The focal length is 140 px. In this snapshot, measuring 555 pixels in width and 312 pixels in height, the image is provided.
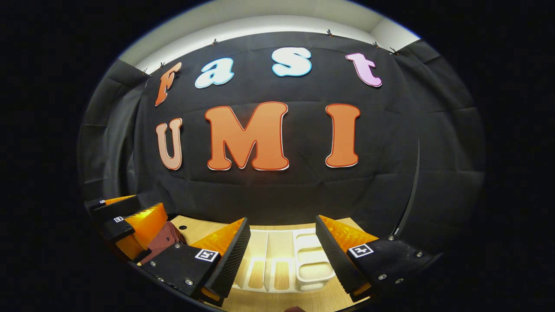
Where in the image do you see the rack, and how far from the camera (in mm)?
(311, 253), 284 mm

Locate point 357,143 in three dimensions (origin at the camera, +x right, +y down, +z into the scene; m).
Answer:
(0.322, -0.075, 0.503)

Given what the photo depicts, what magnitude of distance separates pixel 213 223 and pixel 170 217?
13.61 inches

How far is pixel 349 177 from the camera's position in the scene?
53.8cm

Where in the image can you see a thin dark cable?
(410, 203)

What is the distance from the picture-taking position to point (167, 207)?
2.108ft

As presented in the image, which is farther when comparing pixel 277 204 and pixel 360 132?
pixel 277 204

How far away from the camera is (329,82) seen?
471 millimetres

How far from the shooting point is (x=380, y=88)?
0.452m

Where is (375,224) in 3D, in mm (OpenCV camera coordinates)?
(565, 427, 585)

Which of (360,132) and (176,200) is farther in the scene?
(176,200)

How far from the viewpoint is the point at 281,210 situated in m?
0.605

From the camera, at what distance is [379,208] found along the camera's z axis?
565mm

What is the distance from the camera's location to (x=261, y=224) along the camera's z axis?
0.652m

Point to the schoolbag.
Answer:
(167,238)

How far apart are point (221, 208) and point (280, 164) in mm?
397

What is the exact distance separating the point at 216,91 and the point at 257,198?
57.0cm

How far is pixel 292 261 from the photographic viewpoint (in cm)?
37.5

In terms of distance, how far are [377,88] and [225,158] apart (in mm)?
796
